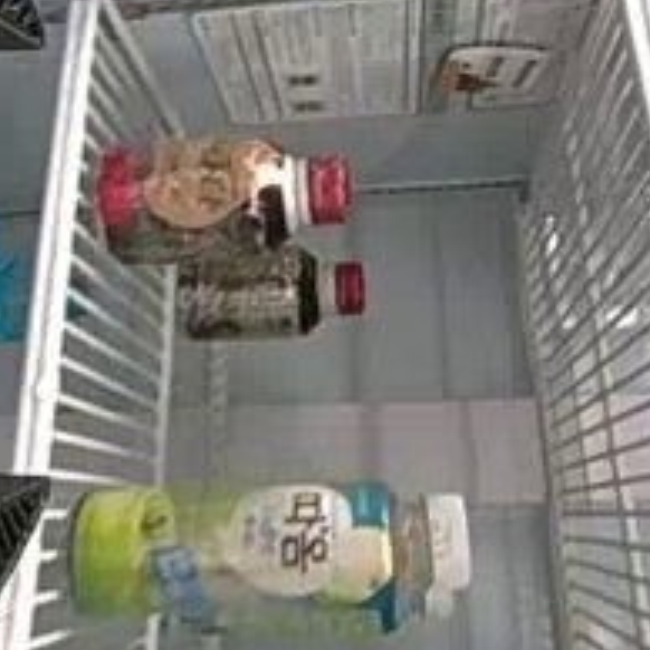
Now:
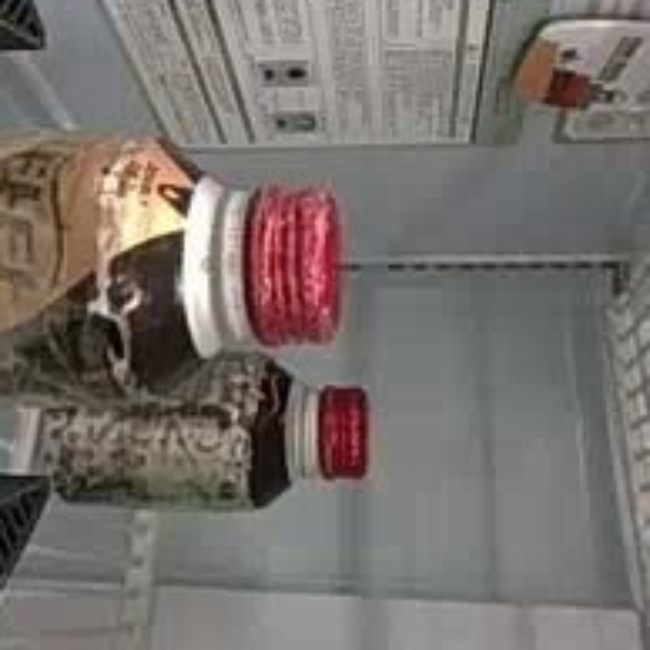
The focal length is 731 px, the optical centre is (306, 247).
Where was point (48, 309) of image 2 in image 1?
[231, 214]
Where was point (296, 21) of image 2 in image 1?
[310, 53]
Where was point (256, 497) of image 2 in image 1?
[303, 326]
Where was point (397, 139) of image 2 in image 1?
[371, 112]
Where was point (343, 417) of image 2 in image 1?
[349, 280]
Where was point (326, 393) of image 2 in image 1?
[338, 267]
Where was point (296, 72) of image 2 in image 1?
[310, 79]
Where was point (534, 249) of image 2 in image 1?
[466, 175]
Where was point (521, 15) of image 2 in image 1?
[437, 45]
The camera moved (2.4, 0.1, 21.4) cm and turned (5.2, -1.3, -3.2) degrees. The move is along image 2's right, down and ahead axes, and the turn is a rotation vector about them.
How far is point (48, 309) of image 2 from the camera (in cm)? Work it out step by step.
In image 1: (231, 214)
Lens distortion: small
Corrected for the turn = (231, 214) rotated by (-5.2, 1.3, 3.2) degrees = (248, 277)
Parallax in x = 248 - 48 = 200 px
Pixels from centre = 248 - 306 = -58 px
Depth = (focal length * move right - pixels from centre * move ahead) / parallax = (731 * 2.4 - (-58) * 21.4) / 200 = (1754.4 - (-1241.2)) / 200 = 2995.6 / 200 = 15.0 cm
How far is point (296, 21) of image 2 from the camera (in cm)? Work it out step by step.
In image 1: (310, 53)
Lens distortion: small
Corrected for the turn = (310, 53) rotated by (-5.2, 1.3, 3.2) degrees = (335, 123)
Parallax in y = 123 - 21 = 102 px
Pixels from centre = 123 - 247 = -124 px
Depth = (focal length * move down - pixels from centre * move ahead) / parallax = (731 * 0.1 - (-124) * 21.4) / 102 = (73.1 - (-2653.6)) / 102 = 2726.7 / 102 = 26.7 cm
